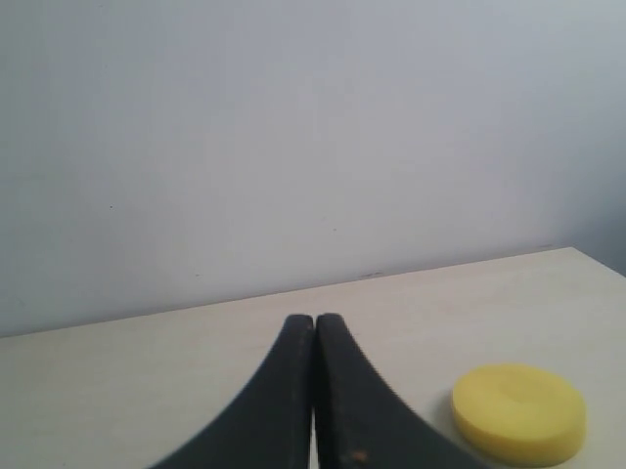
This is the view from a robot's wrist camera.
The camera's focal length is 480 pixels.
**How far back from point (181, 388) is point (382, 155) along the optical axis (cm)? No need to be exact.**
~14 centimeters

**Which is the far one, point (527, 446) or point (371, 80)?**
point (371, 80)

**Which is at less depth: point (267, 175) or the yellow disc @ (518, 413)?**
the yellow disc @ (518, 413)

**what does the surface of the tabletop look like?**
it's a pale, light wood-like surface with a faint, subtle grain.

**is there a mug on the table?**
no, there isn't one.

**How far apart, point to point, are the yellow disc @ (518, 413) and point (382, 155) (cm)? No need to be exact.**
~38 centimeters

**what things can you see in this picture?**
there's a round yellow object on a pale wooden tabletop, a plain light wall behind it, and the dark gripper at the bottom.

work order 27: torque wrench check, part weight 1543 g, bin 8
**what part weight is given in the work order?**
the part weight is 1543 g.

